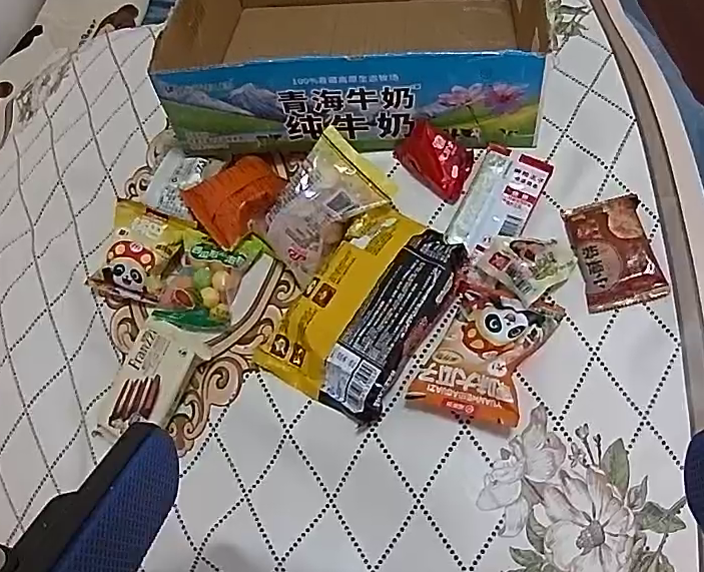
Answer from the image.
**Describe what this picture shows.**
An assortment of colourful packaged snacks is scattered on a white patterned table covering in front of an open blue-sided box, with dark blue gripper fingers at the lower edges.

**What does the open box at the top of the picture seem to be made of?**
It seems to be made of cardboard.

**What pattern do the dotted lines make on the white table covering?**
The dotted lines cross to form a diamond lattice.

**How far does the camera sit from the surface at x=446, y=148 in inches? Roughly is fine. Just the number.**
20

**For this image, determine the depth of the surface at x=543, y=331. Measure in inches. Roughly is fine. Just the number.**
18

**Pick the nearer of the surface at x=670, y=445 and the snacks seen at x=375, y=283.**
surface at x=670, y=445

